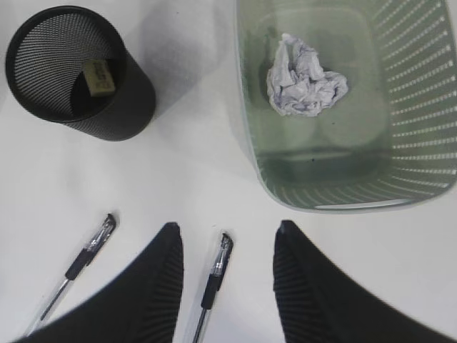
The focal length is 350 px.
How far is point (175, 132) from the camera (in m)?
0.339
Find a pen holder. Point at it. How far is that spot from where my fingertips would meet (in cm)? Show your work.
Where the fingertips would meet: at (226, 231), depth ~ 12.1 cm
Pen holder: at (62, 37), depth ~ 27.3 cm
Ahead = object depth - fingertip depth = 27.3 - 12.1 = 15.2 cm
Right of the fingertips ~ -12.8 cm
Down from the fingertips ~ -11.8 cm
Total distance = sqrt(ahead**2 + right**2 + down**2) = sqrt(15.2**2 + (-12.8)**2 + (-11.8)**2) = 23.1 cm
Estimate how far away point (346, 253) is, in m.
0.328
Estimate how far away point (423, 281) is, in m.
0.324
